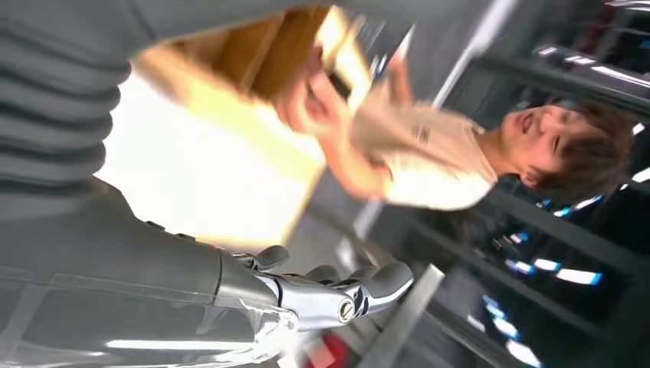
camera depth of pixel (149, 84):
0.313 m
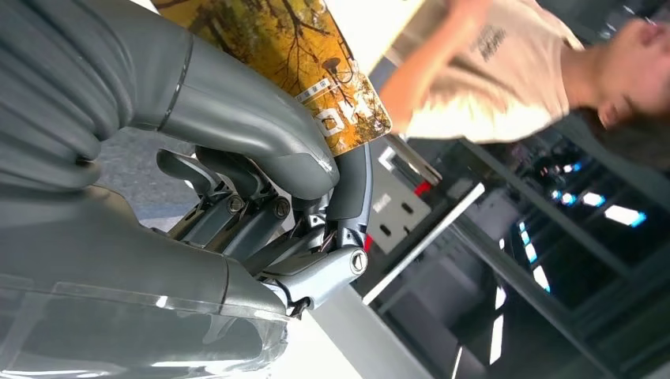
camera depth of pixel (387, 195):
1.114 m
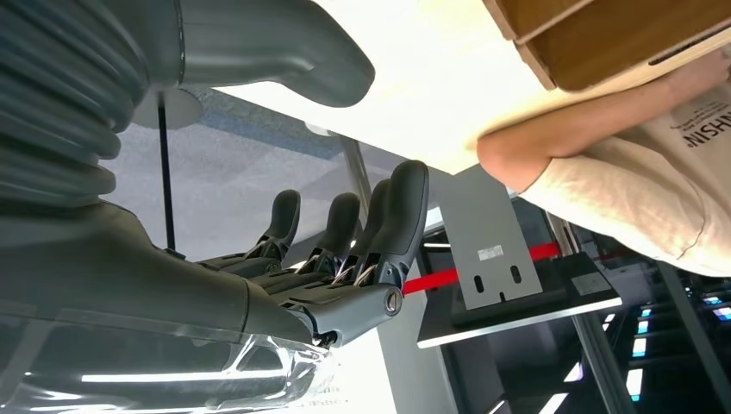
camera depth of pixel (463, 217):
1.061 m
